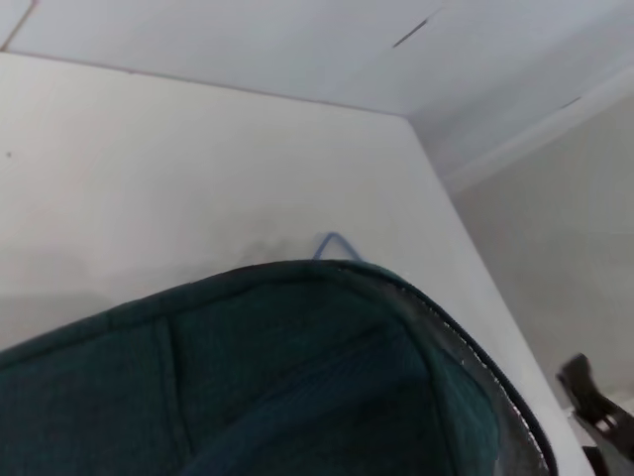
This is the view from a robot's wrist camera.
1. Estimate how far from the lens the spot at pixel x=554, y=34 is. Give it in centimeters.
Its depth is about 81.6 cm.
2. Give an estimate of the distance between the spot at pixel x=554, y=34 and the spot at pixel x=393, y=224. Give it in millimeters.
Roughly 361 mm.
